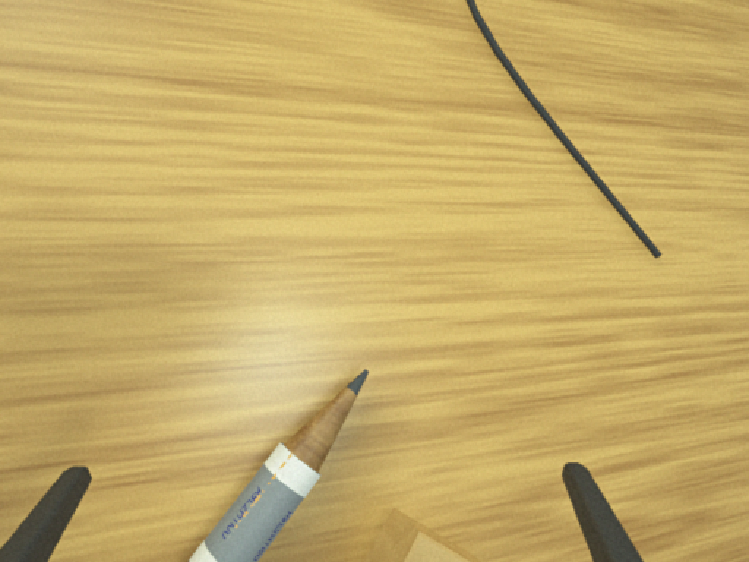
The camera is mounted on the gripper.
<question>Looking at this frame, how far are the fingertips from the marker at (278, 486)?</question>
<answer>roughly 71 millimetres</answer>
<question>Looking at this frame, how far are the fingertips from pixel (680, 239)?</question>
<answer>roughly 240 millimetres</answer>
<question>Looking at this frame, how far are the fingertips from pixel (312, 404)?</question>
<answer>roughly 87 millimetres</answer>
